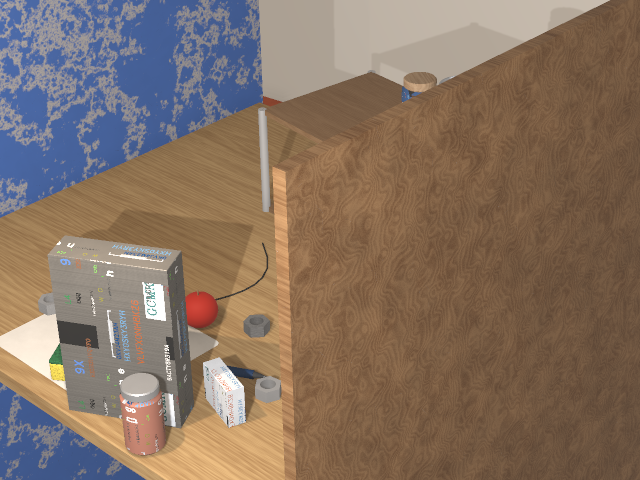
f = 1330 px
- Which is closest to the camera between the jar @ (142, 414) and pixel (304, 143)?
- The jar @ (142, 414)
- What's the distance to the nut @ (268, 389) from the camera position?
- 2.07 m
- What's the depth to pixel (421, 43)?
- 4.78 m
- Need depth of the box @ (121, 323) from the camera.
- 1.95 m
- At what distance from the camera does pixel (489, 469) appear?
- 2.06 m
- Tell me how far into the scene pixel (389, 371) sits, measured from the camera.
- 1.75 m
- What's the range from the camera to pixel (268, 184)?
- 2.57 m
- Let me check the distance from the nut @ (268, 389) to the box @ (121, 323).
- 0.27 m
